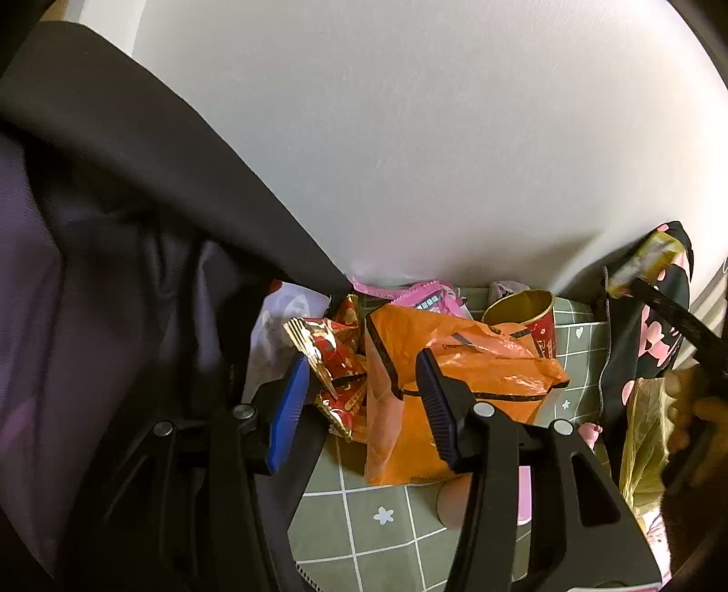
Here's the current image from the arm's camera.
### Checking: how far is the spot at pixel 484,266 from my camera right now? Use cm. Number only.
24

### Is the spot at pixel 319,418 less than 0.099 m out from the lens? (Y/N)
N

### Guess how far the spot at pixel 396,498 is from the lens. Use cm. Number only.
15

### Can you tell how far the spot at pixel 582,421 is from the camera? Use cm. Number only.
27

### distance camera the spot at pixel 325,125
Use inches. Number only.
5

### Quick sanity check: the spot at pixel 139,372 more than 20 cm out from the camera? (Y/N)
N

